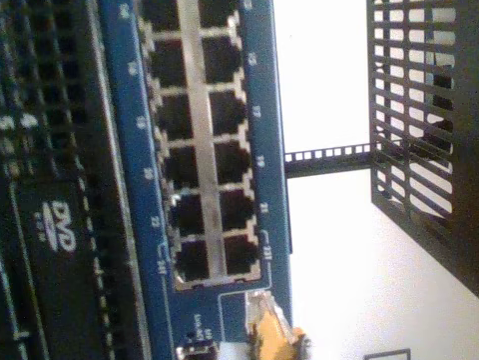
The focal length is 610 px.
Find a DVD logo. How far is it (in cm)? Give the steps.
Position in the image: (60, 236)
Edges: (53, 201), (63, 249)
Span in the image = sqrt((63 - 53)**2 + (249 - 201)**2) = 49 px
Physical span ~ 1.3 cm
Distance from the camera = focal length * physical span / span in the image = 610 * 1.3 / 49 = 16.2 cm
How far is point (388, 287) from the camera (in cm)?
286.8
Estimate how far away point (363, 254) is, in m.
2.790
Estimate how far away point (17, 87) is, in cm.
14.4
